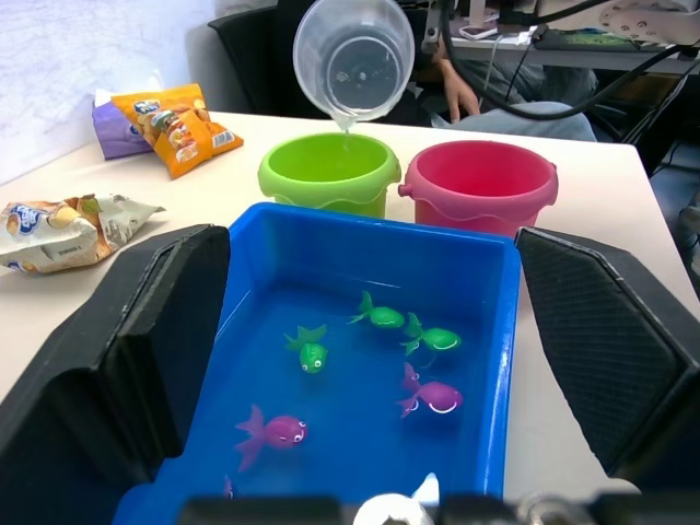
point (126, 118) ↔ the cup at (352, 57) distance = 40.8 cm.
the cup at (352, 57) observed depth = 38.0 cm.
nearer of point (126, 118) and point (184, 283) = Point (184, 283).
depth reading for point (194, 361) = 7.4 cm.
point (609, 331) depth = 6.7 cm.
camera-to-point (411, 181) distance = 33.7 cm.
